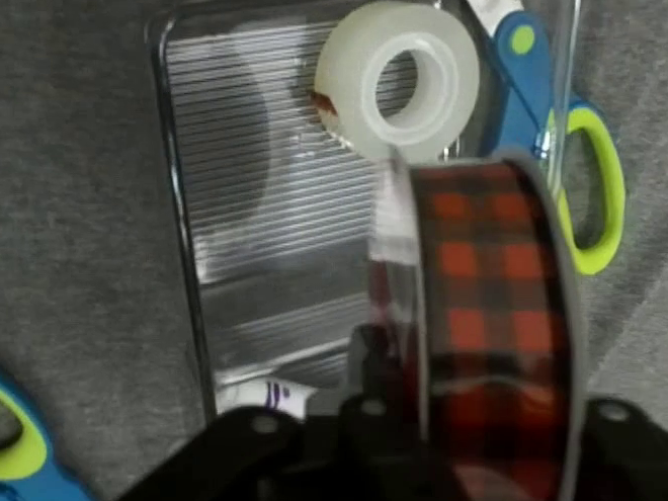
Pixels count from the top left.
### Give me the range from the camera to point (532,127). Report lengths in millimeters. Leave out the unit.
299

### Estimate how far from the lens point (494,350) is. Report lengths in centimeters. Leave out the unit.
13.4

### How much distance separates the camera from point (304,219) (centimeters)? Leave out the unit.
28.1

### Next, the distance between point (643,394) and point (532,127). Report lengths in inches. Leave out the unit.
7.9

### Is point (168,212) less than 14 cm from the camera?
No

